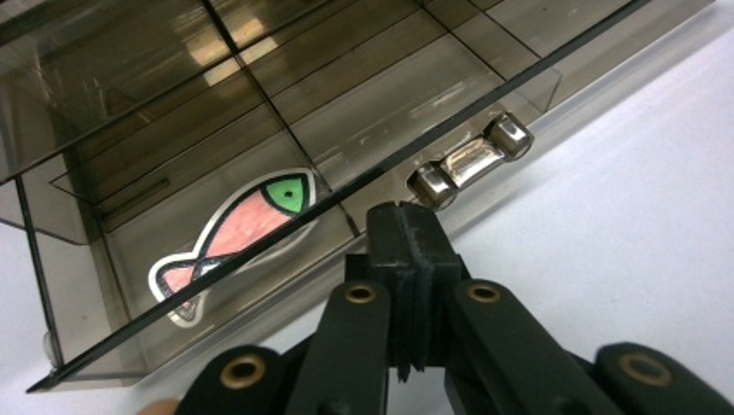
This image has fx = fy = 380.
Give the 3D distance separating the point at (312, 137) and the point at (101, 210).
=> roughly 86 millimeters
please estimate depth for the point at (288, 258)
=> roughly 104 millimeters
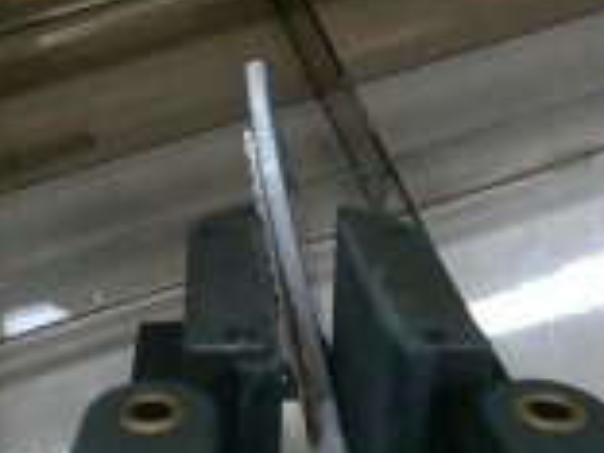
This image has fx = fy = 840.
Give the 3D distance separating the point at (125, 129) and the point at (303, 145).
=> roughly 35 millimeters
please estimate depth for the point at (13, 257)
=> roughly 147 millimeters
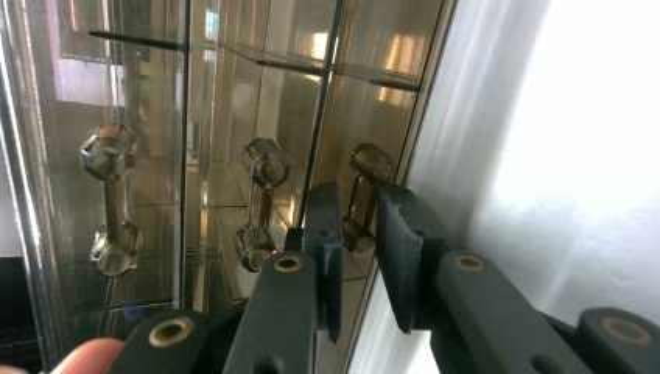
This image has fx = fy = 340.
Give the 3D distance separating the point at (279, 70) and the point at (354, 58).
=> roughly 19 millimeters
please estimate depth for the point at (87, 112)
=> roughly 65 millimeters
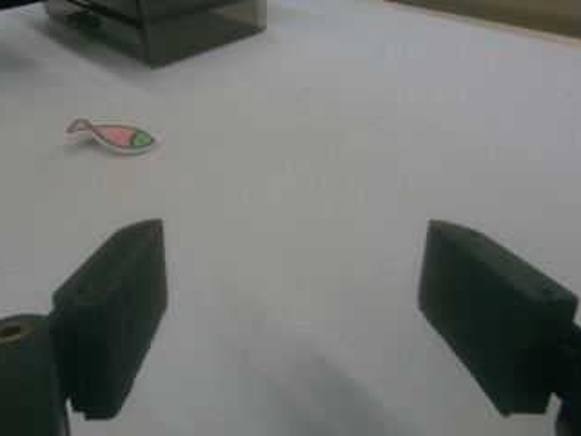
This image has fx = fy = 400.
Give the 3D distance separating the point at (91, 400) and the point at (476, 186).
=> roughly 210 millimeters
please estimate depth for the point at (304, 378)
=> roughly 141 millimeters
